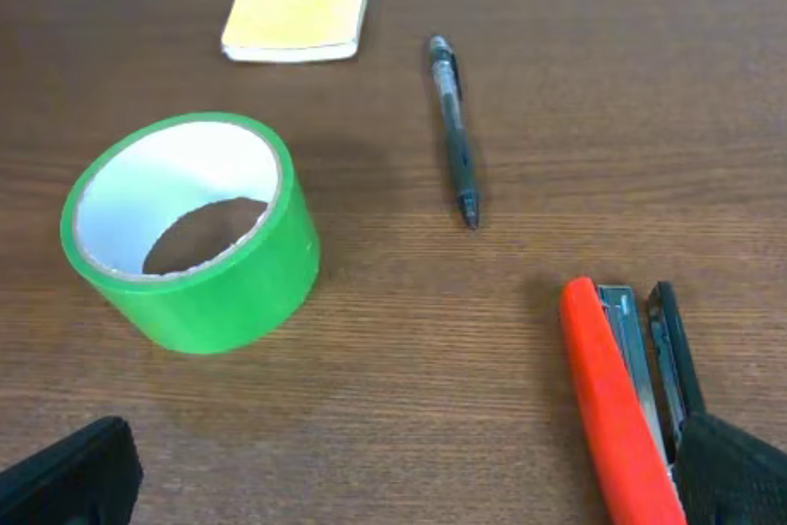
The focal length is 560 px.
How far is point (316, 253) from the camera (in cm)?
24.0
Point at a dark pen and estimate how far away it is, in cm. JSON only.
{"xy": [441, 57], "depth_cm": 31.6}
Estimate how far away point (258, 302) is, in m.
0.212
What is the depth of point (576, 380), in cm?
19.9
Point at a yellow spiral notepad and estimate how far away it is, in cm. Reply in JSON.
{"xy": [297, 12], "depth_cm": 34.6}
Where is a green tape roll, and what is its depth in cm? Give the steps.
Pixel: (204, 158)
Opposite edges: (150, 126), (227, 350)
Apparent size = sqrt((227 - 150)^2 + (350 - 126)^2) = 237 px
Physical size: about 9.8 cm
Distance from the camera = focal length * physical size / apparent size = 560 * 9.8 / 237 = 23.2 cm
